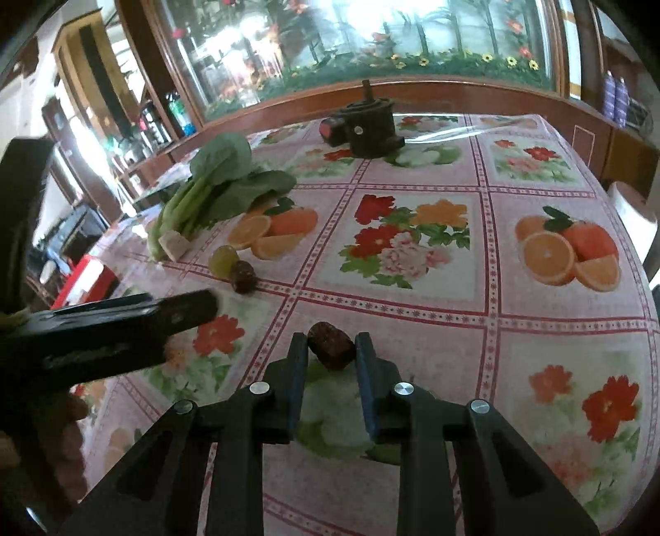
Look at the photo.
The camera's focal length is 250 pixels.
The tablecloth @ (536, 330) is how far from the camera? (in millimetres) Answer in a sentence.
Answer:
The tablecloth @ (536, 330) lies at roughly 95 mm from the camera.
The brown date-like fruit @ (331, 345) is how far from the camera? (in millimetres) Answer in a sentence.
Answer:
The brown date-like fruit @ (331, 345) lies at roughly 119 mm from the camera.
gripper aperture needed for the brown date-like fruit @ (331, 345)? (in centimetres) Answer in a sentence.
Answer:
The width of the brown date-like fruit @ (331, 345) is 1.9 cm.
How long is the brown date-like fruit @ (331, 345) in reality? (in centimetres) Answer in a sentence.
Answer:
The overall length of the brown date-like fruit @ (331, 345) works out to 2.6 cm.
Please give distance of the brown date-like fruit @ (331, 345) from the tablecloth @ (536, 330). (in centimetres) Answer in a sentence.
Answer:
The Euclidean distance from the brown date-like fruit @ (331, 345) to the tablecloth @ (536, 330) measures 10.8 cm.
